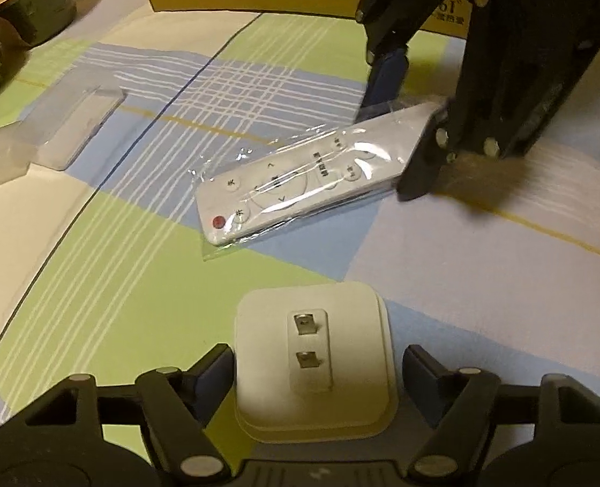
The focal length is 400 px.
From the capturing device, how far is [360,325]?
13.9 cm

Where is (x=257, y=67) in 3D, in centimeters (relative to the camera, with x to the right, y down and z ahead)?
(-3.2, -12.9, 27.1)

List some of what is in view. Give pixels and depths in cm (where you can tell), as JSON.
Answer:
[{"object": "white plug adapter", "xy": [311, 396], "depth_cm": 12.7}, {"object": "clear plastic case", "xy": [59, 128]}, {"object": "remote", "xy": [295, 181], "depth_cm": 20.6}]

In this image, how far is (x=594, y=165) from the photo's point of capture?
0.651 feet

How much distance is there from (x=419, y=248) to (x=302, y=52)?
182mm

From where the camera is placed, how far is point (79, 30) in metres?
0.373

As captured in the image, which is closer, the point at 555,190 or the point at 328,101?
the point at 555,190

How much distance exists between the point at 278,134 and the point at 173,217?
7.9 centimetres

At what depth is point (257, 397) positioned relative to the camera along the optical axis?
12.8cm

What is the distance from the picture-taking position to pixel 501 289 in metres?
0.168

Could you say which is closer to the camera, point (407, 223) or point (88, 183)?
point (407, 223)

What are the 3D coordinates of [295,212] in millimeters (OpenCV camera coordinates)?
(-2, -16, 201)

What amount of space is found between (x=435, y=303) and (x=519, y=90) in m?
0.098

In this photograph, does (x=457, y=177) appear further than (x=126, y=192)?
No

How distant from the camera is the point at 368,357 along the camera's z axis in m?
0.132

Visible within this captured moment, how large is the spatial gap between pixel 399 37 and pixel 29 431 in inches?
8.63

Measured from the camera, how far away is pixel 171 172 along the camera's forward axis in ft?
0.746

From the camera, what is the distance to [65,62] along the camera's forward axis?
13.11 inches
